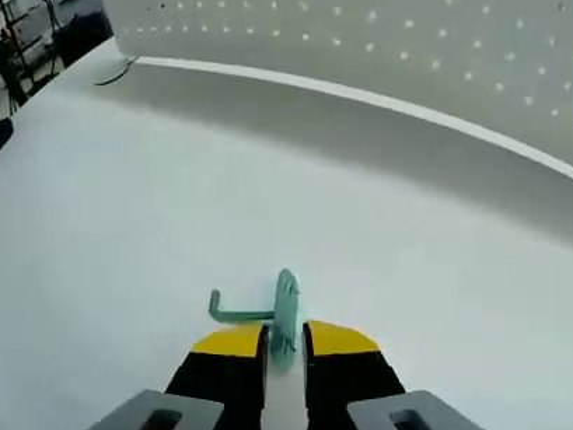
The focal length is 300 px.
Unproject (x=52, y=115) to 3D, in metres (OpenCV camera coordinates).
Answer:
(-0.291, -0.114, 0.267)

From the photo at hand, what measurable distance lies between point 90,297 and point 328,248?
0.143 m

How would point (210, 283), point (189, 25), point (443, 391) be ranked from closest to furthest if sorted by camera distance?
point (443, 391)
point (210, 283)
point (189, 25)

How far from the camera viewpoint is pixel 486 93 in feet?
0.546

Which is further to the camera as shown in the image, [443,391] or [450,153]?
[450,153]

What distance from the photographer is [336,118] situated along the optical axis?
0.215m

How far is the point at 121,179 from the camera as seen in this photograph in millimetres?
194

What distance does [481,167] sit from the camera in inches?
7.05

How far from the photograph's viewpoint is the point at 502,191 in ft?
0.547

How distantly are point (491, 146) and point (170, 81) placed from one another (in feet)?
1.007

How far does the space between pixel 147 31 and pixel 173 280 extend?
0.919 feet

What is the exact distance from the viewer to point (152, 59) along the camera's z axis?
0.308 m

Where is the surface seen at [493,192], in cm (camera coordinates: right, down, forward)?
(14.1, -1.2, 16.6)

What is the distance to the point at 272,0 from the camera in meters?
0.184

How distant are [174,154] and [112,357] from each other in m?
0.146

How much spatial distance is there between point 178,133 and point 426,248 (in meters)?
0.195

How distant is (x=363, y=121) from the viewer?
0.693 ft

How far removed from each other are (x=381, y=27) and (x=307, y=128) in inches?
3.68

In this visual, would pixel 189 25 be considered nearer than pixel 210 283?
No

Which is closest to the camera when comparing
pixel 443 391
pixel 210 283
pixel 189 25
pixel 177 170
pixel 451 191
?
pixel 443 391

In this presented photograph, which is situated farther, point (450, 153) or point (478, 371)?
point (450, 153)

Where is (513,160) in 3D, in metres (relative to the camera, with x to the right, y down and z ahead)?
(0.180, -0.038, 0.181)

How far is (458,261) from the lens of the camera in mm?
144
